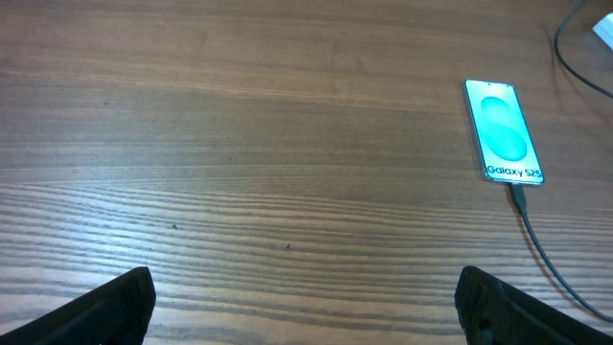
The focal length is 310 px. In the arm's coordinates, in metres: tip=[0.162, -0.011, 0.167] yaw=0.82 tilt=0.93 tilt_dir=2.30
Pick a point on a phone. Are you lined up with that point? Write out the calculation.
Phone: at (510, 159)
Going straight down, the gripper lands at: (279, 312)
Error right in the image ~ 0.258 m
Error up in the image ~ 0.163 m
Image right, in the arm's axes = (cos(yaw), sin(yaw)) = (cos(0.82), sin(0.82)) = (0.682, 0.731)
Image up, in the arm's axes = (-sin(yaw), cos(yaw)) = (-0.731, 0.682)
Move = error right * image right + error up * image up = 0.258 * (0.682, 0.731) + 0.163 * (-0.731, 0.682) = (0.057, 0.300) m
New position = tip + move = (0.162, -0.011) + (0.057, 0.300) = (0.219, 0.289) m
Distance to move = sqrt(0.057**2 + 0.300**2) = 0.305 m
Lined up (within 0.02 m)? 0.305 >= 0.02, so no
